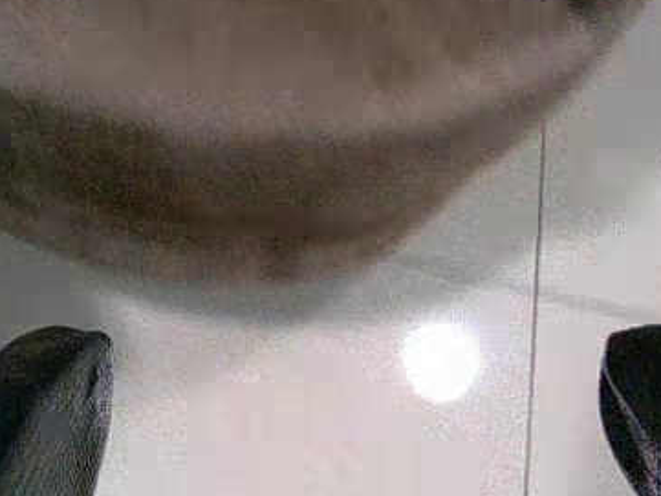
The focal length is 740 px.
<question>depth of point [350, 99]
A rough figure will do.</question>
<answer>42 centimeters.</answer>
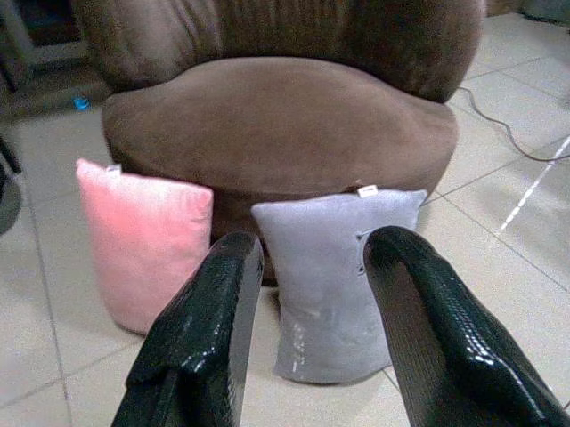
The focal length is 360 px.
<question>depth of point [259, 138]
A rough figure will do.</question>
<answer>66 centimeters.</answer>
